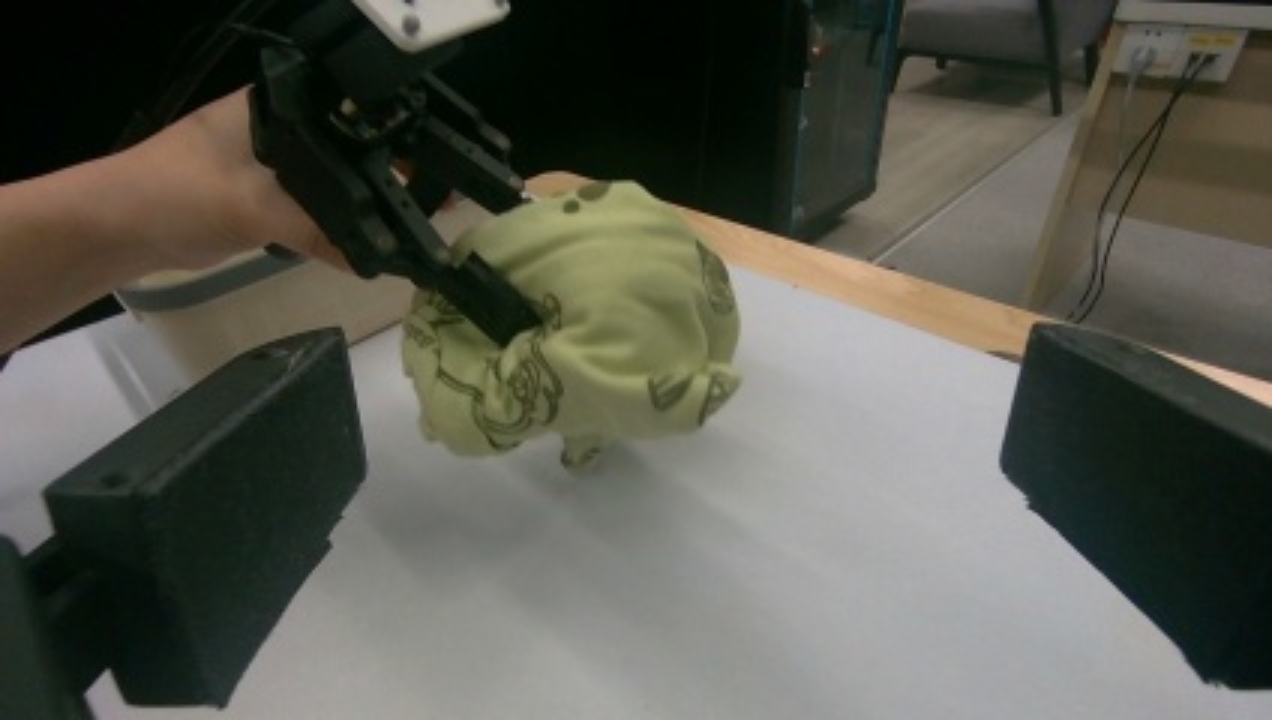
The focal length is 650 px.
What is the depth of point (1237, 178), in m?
1.202
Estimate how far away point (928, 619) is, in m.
0.274
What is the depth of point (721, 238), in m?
0.616
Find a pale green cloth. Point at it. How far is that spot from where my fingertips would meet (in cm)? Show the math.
Where the fingertips would meet: pixel (686, 397), depth: about 11.2 cm
Pale green cloth: pixel (616, 373), depth: about 23.0 cm
Ahead = object depth - fingertip depth = 23.0 - 11.2 = 11.8 cm
Right of the fingertips: about -1.5 cm
Down from the fingertips: about -0.2 cm
Total distance = sqrt(ahead^2 + right^2 + down^2) = sqrt(11.8^2 + (-1.5)^2 + (-0.2)^2) = 11.9 cm
